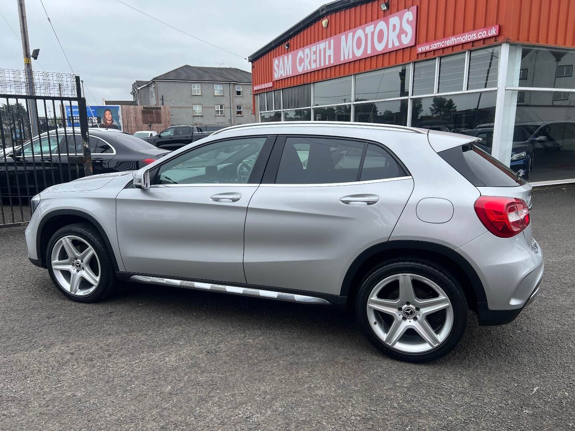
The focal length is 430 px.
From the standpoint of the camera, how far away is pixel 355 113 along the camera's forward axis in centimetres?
1319

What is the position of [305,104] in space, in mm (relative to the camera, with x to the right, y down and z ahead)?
(656, -4089, 15727)

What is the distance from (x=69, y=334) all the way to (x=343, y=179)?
8.16ft

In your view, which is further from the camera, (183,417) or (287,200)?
(287,200)

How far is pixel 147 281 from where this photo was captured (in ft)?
12.2

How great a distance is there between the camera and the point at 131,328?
351cm

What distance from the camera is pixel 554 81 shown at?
9.68m

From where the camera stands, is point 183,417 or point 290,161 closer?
point 183,417

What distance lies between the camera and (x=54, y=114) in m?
6.91

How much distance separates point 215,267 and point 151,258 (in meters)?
0.63

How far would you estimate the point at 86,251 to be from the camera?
389cm

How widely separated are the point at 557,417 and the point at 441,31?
9387mm

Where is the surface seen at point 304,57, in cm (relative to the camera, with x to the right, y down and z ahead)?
(59, -565, 1525)

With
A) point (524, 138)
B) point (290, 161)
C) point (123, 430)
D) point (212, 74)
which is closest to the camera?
point (123, 430)

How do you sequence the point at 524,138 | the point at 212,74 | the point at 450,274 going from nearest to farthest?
the point at 450,274 → the point at 524,138 → the point at 212,74

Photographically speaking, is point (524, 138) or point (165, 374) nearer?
point (165, 374)

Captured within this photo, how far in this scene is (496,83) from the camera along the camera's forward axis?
29.2 feet

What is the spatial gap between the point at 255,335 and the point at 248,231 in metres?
0.84

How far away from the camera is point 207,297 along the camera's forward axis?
417 centimetres

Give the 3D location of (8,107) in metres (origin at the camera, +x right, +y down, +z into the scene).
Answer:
(-4.37, -1.70, 6.68)

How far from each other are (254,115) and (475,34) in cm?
1310

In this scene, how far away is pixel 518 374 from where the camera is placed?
2830 millimetres

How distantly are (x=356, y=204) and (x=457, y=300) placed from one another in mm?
908
